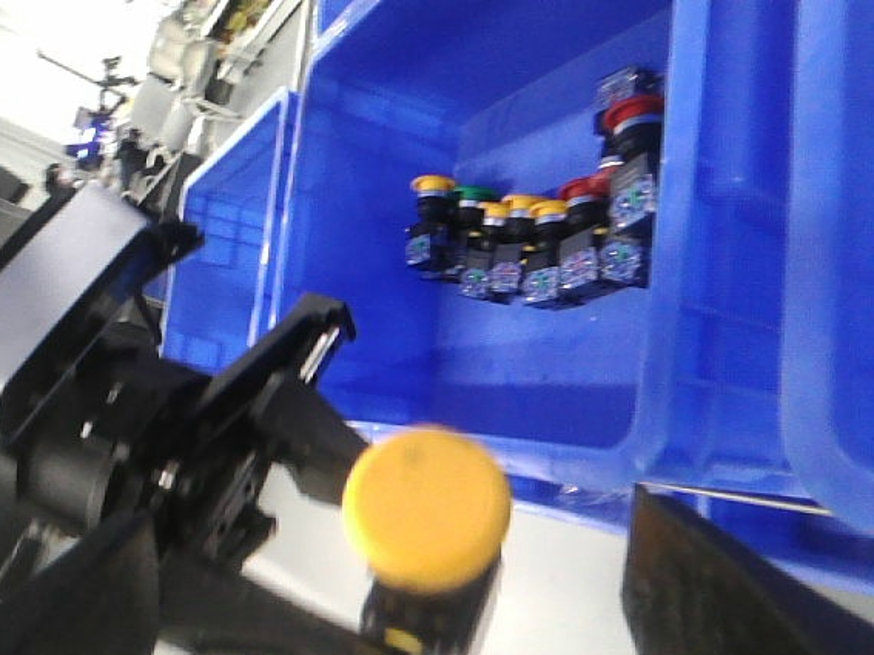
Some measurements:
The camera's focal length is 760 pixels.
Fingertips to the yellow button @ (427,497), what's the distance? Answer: 5.6 cm
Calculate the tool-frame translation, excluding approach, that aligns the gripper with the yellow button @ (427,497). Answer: 0.8 cm to the right; 2.0 cm down
